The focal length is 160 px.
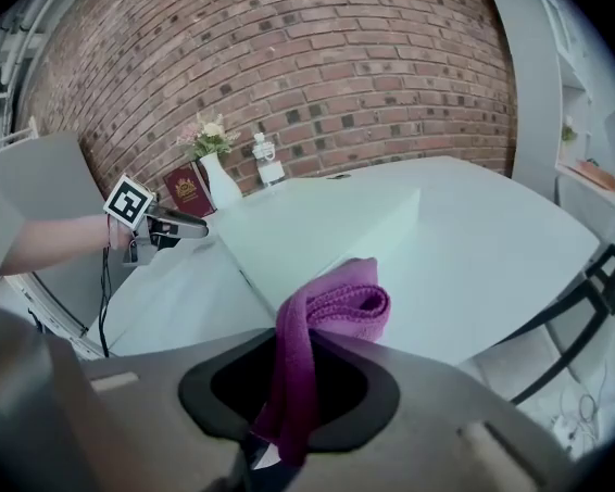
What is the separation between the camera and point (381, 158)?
1.859 ft

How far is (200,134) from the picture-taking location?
1.167 feet

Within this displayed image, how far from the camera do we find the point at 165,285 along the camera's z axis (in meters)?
0.268

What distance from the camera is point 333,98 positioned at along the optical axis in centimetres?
44.0

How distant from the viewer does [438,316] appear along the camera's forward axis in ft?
0.408

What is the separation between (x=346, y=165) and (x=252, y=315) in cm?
59.7

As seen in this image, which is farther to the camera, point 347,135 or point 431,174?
point 347,135

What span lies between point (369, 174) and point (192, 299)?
56.4 cm

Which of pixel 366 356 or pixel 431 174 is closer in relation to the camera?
pixel 366 356

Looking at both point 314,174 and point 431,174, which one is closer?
point 431,174

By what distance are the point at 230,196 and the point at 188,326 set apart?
434 mm

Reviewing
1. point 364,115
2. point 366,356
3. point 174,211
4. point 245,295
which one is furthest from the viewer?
point 364,115

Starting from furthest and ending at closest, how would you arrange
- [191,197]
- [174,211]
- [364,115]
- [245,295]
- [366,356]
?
1. [191,197]
2. [364,115]
3. [174,211]
4. [245,295]
5. [366,356]

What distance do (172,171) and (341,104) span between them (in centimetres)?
66.5

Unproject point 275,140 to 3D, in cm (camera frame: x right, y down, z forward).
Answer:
(-10.7, -37.2, 51.3)

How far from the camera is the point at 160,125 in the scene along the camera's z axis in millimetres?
403

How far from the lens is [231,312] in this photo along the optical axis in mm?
185

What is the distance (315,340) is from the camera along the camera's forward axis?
0.084 m

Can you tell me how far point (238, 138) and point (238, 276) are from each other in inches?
20.46

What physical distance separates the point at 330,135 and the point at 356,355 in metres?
0.631

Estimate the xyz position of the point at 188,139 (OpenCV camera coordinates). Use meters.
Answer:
(-0.329, -0.304, 0.345)

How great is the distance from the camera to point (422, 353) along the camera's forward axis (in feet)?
0.348

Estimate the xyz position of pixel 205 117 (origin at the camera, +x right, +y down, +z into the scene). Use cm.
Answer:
(-35.1, -46.1, 43.1)
